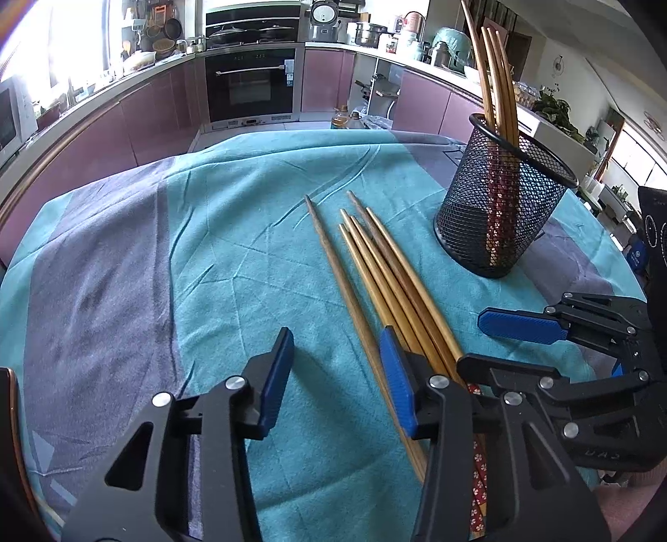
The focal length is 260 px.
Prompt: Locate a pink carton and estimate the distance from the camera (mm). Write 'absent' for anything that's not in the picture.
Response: absent

Prompt: Looking at this photo, is pixel (346, 139) or pixel (131, 261) farther from where the picture was taken?
Response: pixel (346, 139)

